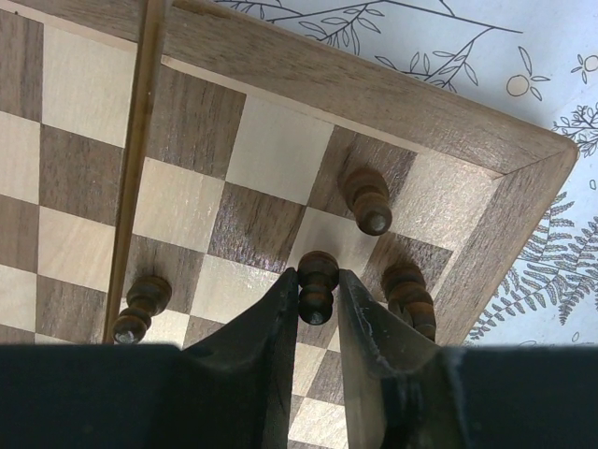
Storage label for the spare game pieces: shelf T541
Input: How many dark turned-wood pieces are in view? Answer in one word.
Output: Four
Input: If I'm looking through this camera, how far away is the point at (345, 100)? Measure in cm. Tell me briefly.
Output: Around 13.0 cm.
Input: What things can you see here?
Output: I can see a framed wooden checkered board, dark wooden game pieces, a long thin rod, black gripper fingers and a pale surface printed with plants.
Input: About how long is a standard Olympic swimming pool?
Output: 50 metres
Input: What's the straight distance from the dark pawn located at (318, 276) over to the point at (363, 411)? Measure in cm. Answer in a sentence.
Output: I get 7.1 cm.
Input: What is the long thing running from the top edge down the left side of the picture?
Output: It is a thin, straight, brownish rod.
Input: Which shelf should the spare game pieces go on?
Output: Shelf T541
